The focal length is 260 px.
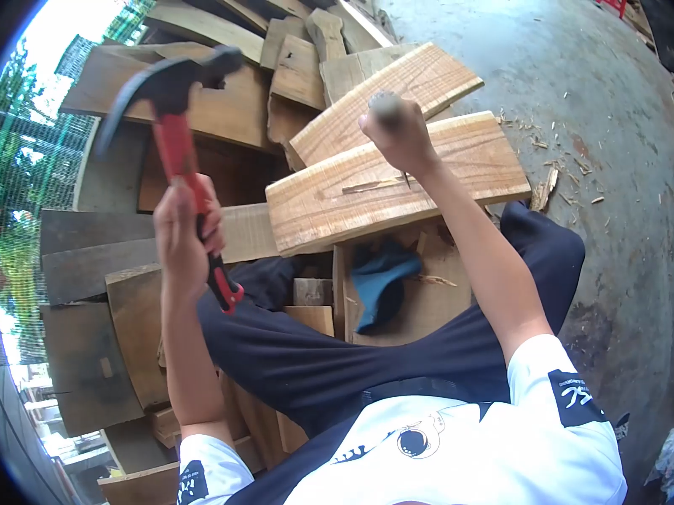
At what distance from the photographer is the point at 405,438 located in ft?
0.690

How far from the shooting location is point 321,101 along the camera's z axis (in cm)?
79.1

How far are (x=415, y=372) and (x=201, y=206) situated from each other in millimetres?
392

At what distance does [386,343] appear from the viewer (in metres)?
0.590

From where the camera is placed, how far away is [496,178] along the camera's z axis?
0.414 m

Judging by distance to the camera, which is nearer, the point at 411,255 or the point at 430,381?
the point at 430,381

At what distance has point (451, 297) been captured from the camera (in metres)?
0.553

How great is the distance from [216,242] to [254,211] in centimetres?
51.3

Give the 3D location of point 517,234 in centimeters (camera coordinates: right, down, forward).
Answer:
(44.7, -4.7, 53.4)

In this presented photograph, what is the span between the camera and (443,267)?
0.559 metres

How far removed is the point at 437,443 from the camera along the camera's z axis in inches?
7.74

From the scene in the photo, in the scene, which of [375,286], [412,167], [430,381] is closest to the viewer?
[412,167]

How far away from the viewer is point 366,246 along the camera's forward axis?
23.60 inches

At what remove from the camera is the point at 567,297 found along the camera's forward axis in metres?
0.321

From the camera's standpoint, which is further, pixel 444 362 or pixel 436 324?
pixel 436 324

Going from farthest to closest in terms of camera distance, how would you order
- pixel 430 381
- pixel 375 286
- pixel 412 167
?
pixel 375 286, pixel 430 381, pixel 412 167

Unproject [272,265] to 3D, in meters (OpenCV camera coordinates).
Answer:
(-0.163, 0.034, 0.645)

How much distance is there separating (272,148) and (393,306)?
64.3cm

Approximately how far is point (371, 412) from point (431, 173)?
0.319 metres

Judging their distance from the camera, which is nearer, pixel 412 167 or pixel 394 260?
pixel 412 167

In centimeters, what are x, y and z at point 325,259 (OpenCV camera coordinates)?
(-3.5, 2.2, 81.8)

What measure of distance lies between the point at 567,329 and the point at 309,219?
102.8cm

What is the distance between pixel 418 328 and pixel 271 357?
35.2cm
